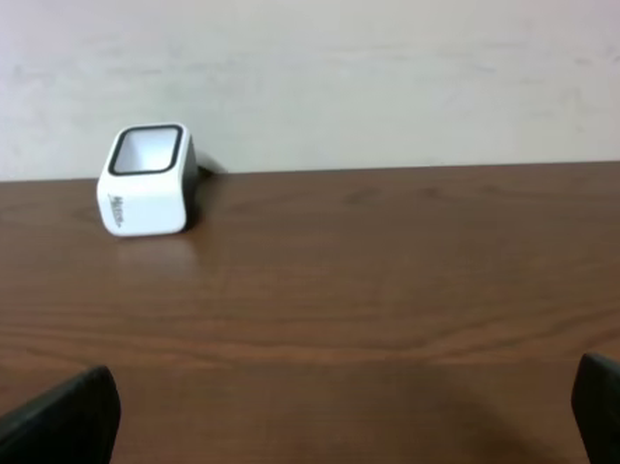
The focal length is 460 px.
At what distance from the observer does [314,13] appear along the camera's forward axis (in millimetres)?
515

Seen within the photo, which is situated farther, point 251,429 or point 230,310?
point 230,310

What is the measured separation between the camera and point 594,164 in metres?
0.567

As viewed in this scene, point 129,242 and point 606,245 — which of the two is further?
point 129,242

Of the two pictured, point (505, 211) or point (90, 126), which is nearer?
point (505, 211)

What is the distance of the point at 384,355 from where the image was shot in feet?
1.034

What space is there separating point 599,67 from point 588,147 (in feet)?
0.326

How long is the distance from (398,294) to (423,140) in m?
0.277

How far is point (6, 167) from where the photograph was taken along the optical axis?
0.647 metres

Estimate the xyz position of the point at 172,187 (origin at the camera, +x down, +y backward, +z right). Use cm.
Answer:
(-4.4, -46.5, -13.7)

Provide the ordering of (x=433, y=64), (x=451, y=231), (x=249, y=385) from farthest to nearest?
(x=433, y=64), (x=451, y=231), (x=249, y=385)

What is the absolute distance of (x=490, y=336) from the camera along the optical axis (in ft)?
1.054

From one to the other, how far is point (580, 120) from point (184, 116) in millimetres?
500

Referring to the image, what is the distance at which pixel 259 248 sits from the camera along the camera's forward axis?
45.7cm

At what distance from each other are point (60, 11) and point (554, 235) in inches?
23.45

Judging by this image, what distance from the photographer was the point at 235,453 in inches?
10.28

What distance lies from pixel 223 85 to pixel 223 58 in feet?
0.108

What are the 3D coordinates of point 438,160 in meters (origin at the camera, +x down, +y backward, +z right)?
(-0.095, -0.590, 0.170)

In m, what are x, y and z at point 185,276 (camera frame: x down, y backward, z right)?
(0.041, -0.426, -0.114)

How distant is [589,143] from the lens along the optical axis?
1.840ft

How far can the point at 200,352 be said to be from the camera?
0.336m

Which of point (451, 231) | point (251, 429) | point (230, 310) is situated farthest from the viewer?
point (451, 231)

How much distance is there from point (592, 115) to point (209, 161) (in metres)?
0.494
